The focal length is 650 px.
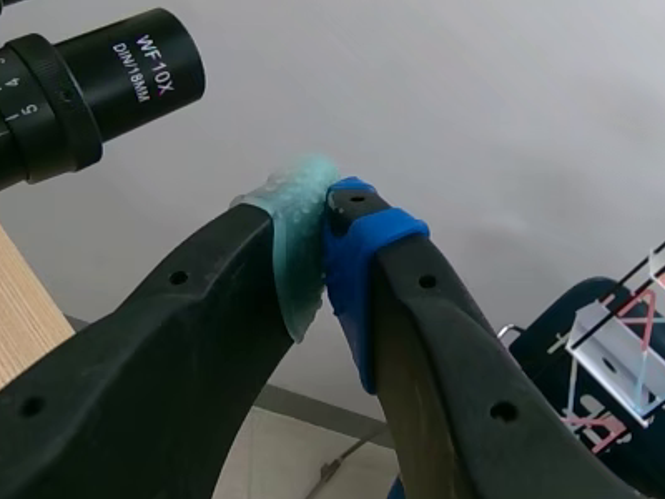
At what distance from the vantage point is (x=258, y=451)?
1718 millimetres

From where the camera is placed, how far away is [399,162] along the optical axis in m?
1.242

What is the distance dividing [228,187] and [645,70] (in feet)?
2.659

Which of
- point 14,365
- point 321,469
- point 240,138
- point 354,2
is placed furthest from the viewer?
point 321,469

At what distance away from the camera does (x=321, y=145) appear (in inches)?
47.81

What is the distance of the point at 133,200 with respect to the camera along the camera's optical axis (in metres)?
1.277

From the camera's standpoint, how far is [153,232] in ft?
4.357

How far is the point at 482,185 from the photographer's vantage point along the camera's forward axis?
1276 millimetres

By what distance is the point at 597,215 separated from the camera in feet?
4.339

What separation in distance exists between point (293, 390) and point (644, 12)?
1.223m

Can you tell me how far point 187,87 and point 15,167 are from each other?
5.0cm

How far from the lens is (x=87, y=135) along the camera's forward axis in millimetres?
170

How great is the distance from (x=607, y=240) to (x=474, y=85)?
1.599ft

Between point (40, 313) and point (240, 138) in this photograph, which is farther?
point (240, 138)

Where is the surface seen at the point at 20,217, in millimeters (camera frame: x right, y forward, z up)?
(-595, 1288, 65)

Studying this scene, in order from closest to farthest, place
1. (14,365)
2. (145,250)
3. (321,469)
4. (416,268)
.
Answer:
(416,268) < (14,365) < (145,250) < (321,469)

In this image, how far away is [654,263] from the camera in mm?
1064

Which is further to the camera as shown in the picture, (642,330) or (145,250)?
(145,250)

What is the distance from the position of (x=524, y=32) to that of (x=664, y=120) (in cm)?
34.7

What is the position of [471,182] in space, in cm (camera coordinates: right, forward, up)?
(27.6, 127.3, 13.5)

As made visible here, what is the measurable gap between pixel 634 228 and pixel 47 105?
1.377 meters

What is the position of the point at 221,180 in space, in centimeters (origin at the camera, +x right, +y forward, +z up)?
(-20.9, 125.7, 13.4)

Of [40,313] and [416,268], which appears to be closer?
[416,268]
